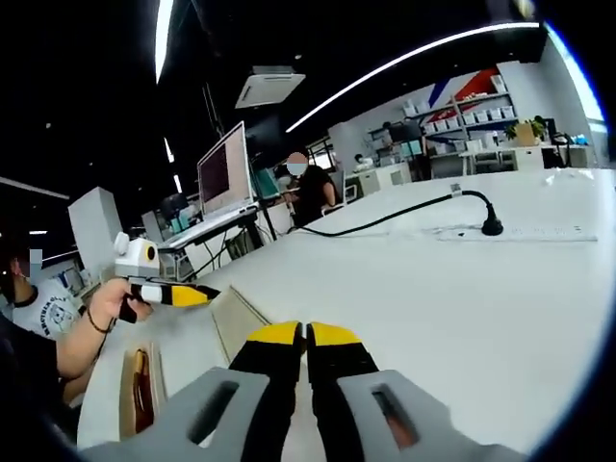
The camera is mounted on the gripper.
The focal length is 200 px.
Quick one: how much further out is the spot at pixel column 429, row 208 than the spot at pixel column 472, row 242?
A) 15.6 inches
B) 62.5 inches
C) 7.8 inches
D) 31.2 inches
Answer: C
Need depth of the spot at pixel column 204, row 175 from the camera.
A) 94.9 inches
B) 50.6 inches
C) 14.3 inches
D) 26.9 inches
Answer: D
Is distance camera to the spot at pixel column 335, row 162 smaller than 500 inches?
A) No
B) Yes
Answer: B
